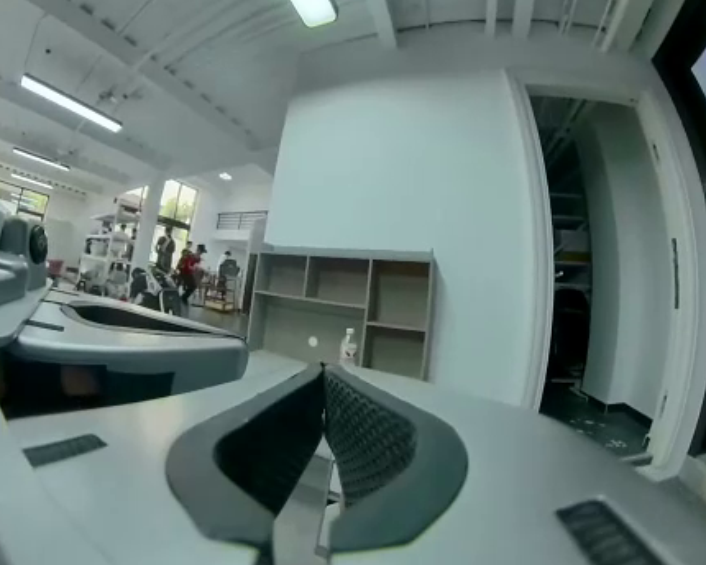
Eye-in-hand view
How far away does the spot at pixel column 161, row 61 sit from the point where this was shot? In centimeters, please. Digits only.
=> 127.4
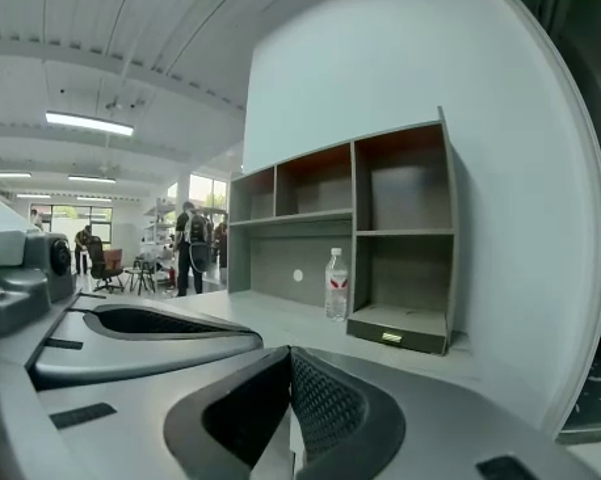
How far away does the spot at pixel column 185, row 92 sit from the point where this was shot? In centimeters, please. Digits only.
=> 185.5
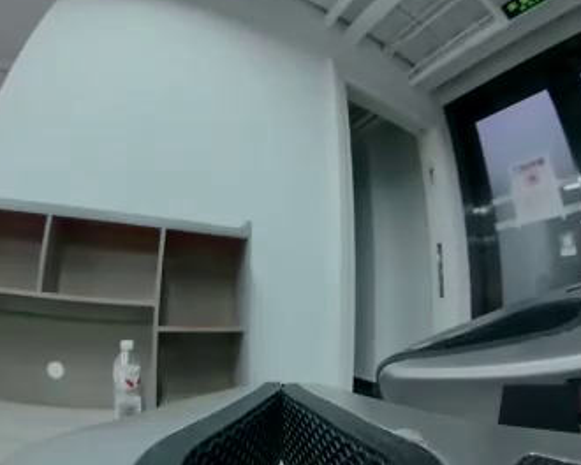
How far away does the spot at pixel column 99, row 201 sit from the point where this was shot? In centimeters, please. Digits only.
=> 71.2
